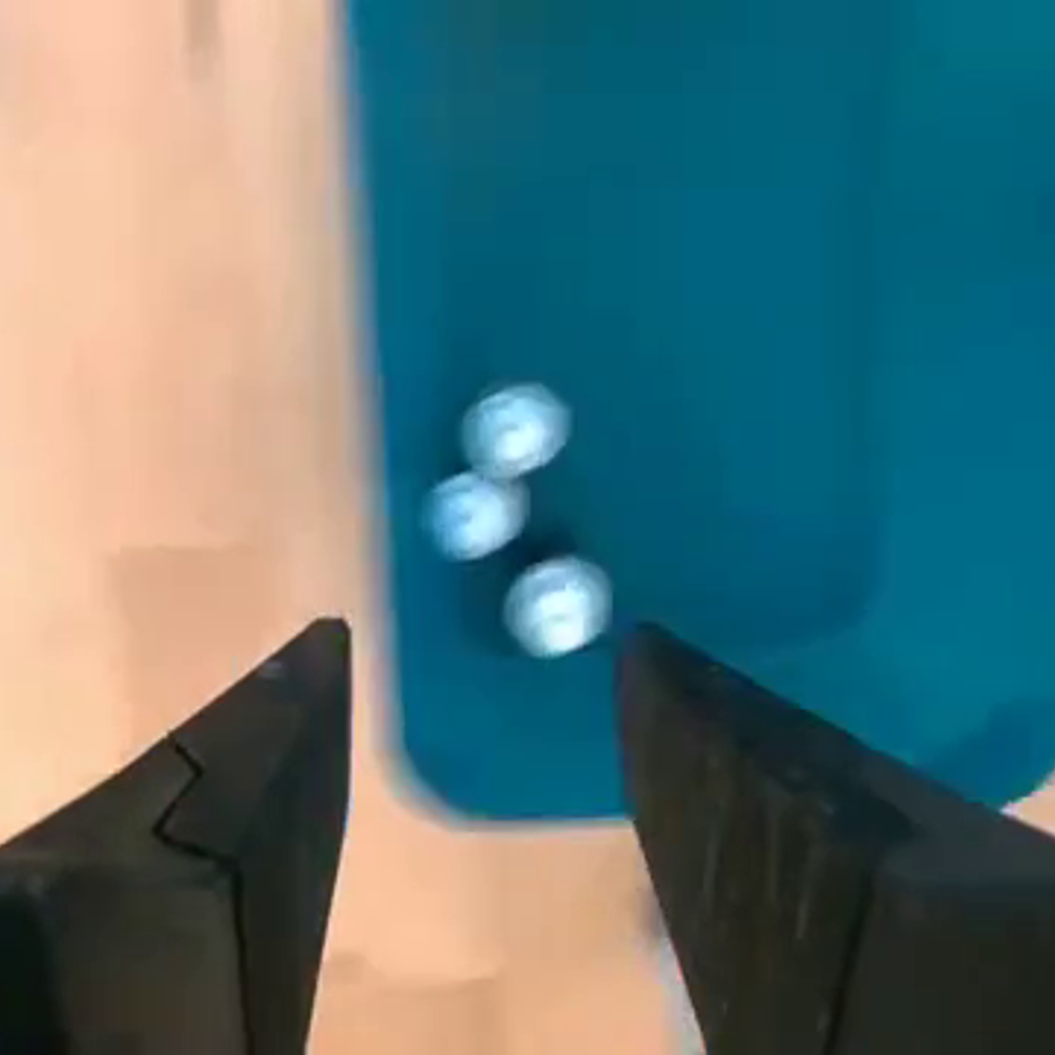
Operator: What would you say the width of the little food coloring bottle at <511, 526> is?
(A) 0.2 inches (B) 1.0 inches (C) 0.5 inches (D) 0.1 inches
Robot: B
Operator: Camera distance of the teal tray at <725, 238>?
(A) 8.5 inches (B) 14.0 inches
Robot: A
